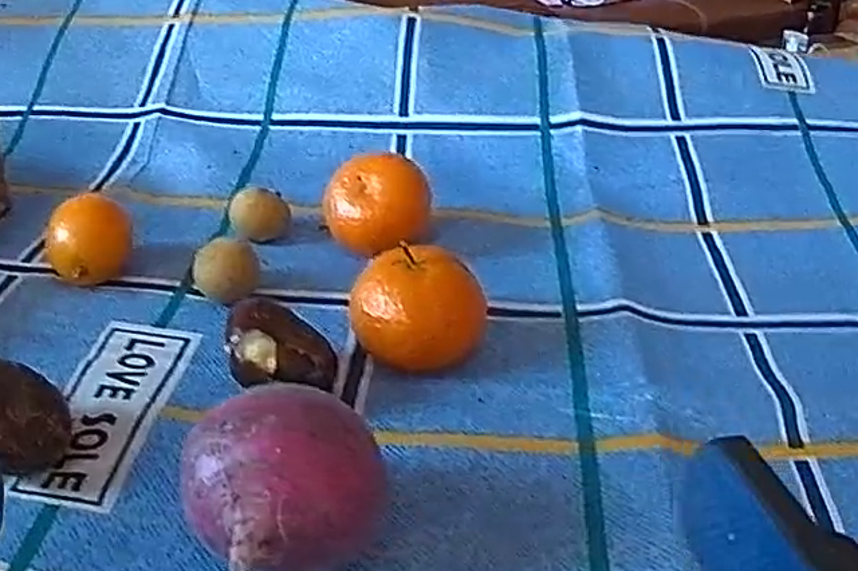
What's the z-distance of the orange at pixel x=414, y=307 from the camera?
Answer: The camera is 0.275 meters from the orange at pixel x=414, y=307.
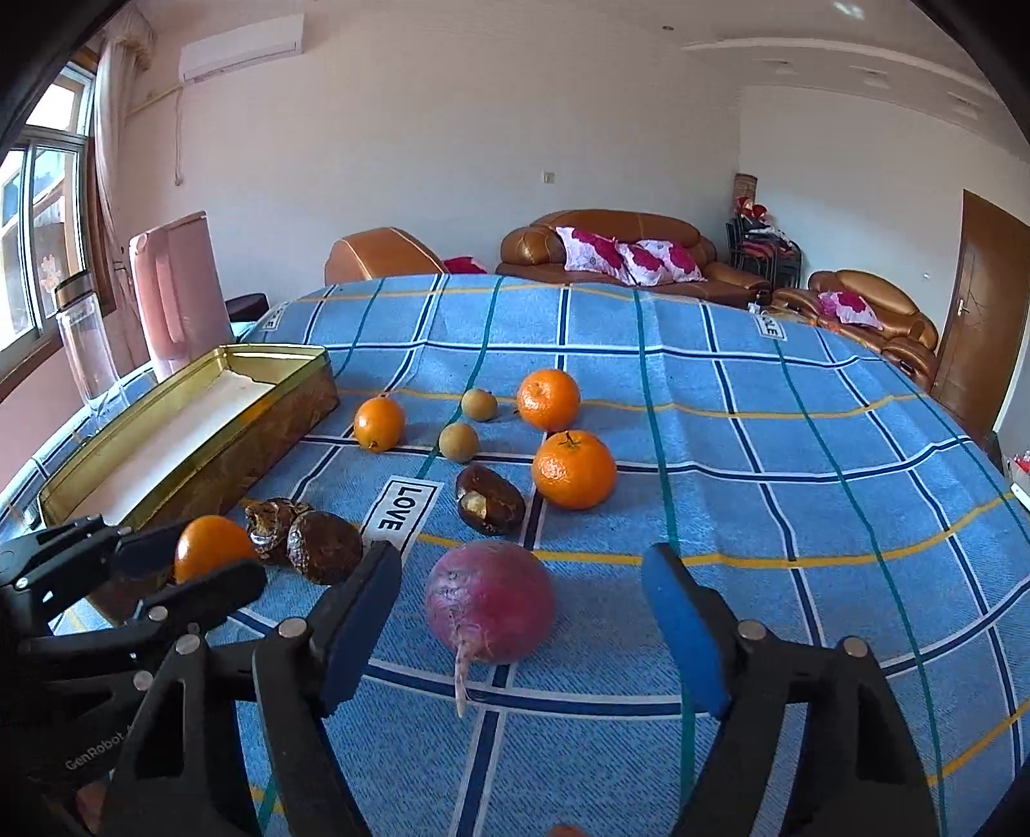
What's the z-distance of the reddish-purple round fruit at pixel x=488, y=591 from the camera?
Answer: The camera is 0.131 meters from the reddish-purple round fruit at pixel x=488, y=591.
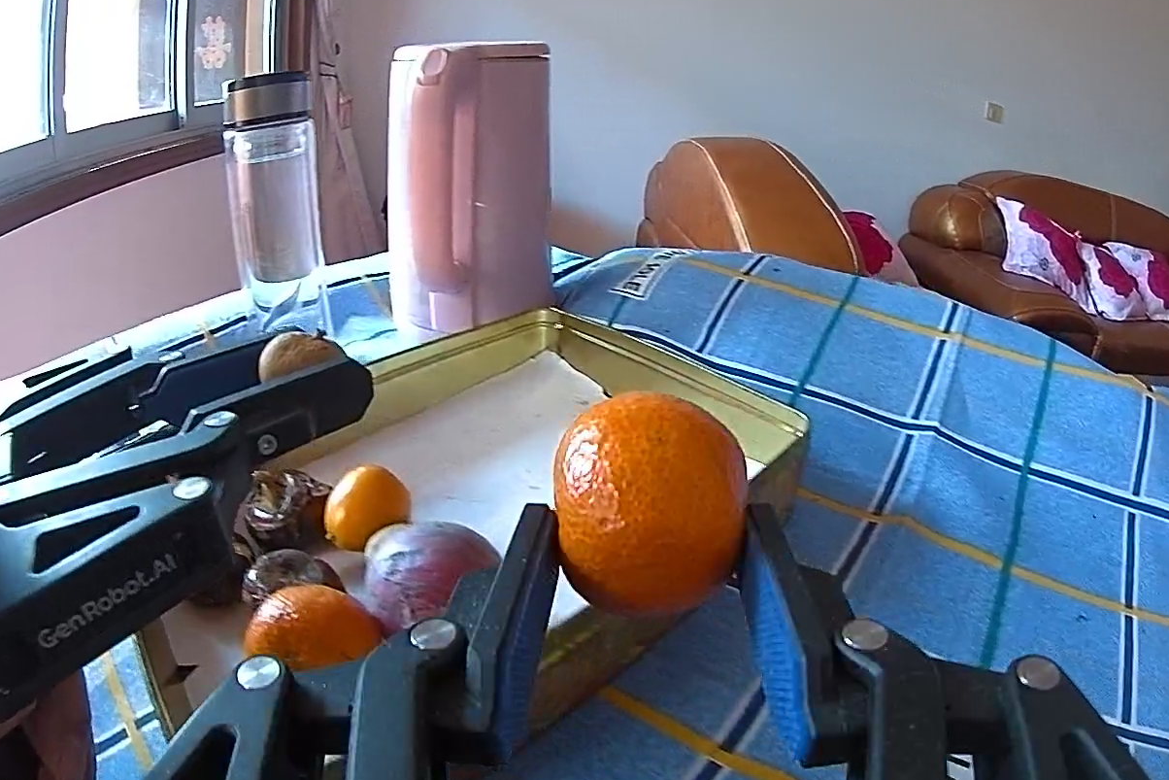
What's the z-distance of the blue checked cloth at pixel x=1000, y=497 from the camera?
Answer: The camera is 0.284 meters from the blue checked cloth at pixel x=1000, y=497.
